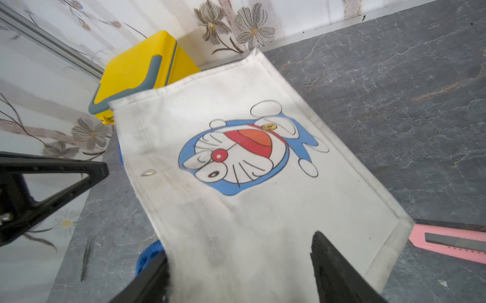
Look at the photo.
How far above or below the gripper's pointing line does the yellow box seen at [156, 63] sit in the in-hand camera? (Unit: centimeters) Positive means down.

-7.6

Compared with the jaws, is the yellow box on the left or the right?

left

